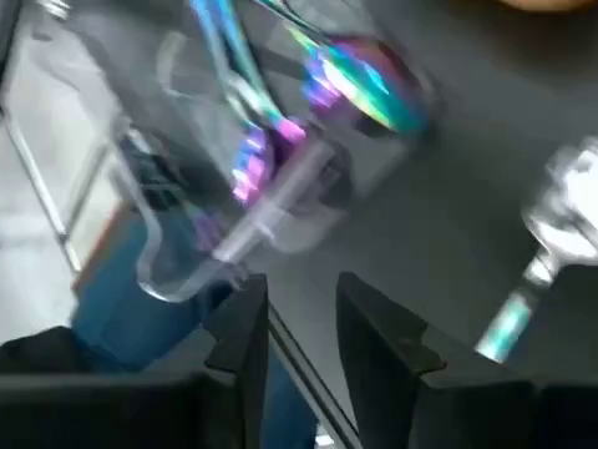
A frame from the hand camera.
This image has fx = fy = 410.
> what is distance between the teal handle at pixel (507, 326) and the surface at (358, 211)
10.1 cm
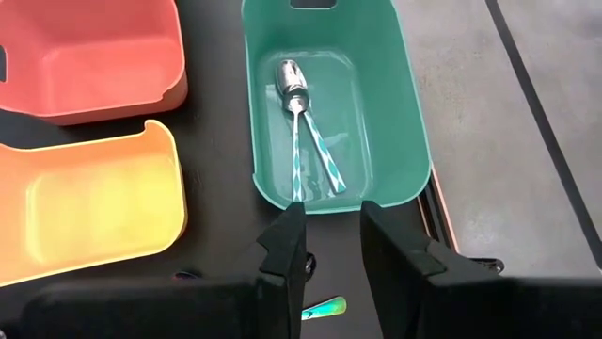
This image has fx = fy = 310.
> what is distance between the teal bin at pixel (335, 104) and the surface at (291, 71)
8.0 cm
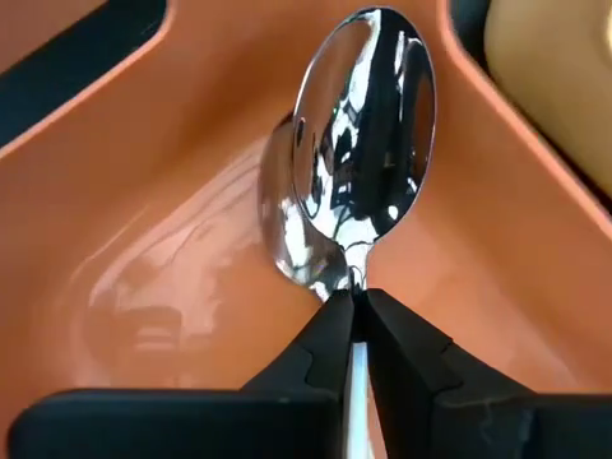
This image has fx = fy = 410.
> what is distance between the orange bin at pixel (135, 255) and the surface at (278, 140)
5.4 cm
